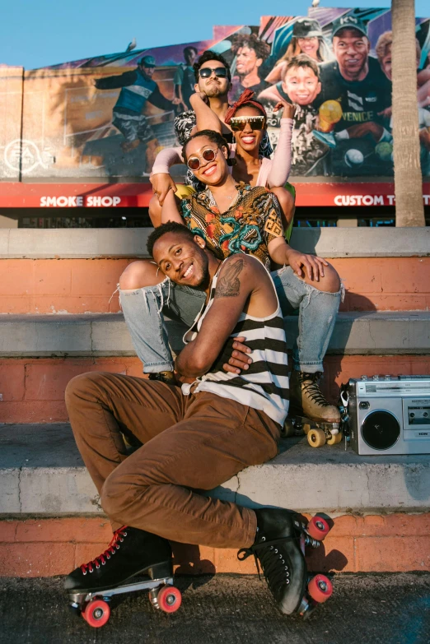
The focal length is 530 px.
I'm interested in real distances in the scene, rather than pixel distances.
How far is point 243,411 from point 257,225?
1212 millimetres

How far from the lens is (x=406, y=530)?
2.21 m

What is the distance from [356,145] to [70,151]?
716cm

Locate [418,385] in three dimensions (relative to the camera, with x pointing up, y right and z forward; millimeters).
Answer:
(-271, 871, 2262)

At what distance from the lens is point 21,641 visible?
1729 millimetres

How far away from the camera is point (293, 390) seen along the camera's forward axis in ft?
8.88

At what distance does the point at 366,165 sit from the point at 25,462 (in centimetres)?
1245

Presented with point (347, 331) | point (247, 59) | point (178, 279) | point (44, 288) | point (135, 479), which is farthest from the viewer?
point (247, 59)

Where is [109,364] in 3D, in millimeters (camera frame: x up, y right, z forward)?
(-246, -609, 3043)

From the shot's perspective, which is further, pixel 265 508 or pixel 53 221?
pixel 53 221

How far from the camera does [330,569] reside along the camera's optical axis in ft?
7.08

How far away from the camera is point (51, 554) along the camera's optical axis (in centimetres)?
219

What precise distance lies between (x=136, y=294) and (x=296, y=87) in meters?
12.4

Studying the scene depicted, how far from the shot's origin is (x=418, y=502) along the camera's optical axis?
2.17 metres

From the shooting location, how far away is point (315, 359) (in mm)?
2699

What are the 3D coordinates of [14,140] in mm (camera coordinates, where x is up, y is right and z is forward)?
(4585, -5052, 13328)

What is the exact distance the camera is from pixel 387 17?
13.4 metres

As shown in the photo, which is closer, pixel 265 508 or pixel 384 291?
pixel 265 508

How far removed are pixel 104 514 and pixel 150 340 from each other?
0.84 m

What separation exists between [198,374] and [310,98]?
1283 centimetres

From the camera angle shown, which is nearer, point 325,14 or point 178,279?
point 178,279

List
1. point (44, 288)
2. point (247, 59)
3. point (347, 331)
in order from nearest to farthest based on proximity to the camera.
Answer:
1. point (347, 331)
2. point (44, 288)
3. point (247, 59)

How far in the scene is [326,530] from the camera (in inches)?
79.0
